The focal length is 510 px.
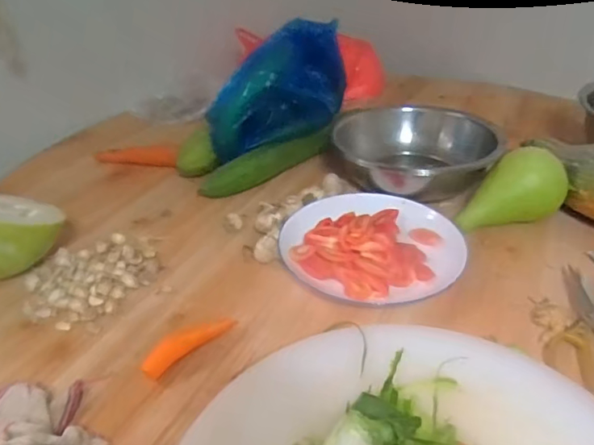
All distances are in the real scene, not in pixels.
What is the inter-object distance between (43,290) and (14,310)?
0.040 m

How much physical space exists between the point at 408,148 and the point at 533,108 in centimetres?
36.3

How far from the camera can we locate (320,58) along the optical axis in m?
0.904

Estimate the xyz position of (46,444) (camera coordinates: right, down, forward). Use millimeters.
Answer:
(-214, 190, 435)

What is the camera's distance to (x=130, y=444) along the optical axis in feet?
1.553

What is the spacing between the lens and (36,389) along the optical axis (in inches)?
20.04

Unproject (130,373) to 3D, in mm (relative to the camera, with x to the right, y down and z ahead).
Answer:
(-178, 162, 543)

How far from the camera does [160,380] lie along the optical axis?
535 mm

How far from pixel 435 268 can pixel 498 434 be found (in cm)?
23.8

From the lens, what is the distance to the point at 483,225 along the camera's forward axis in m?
0.738

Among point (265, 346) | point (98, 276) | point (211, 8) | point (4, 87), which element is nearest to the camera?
point (265, 346)

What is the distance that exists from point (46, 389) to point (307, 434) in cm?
26.9

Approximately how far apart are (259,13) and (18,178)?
26.40 inches

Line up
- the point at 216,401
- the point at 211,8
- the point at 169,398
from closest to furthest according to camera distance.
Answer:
1. the point at 216,401
2. the point at 169,398
3. the point at 211,8

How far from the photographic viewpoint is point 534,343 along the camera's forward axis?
56.4 centimetres

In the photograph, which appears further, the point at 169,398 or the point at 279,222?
the point at 279,222

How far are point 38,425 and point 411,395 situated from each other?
13.53 inches

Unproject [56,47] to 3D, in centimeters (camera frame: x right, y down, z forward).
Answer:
(-48.7, -35.4, 103.1)

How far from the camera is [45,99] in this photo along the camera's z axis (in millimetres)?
1074

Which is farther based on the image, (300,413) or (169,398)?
(169,398)

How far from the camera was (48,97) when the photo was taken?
42.11 inches

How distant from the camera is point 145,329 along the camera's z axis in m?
0.599

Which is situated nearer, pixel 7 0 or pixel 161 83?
pixel 7 0
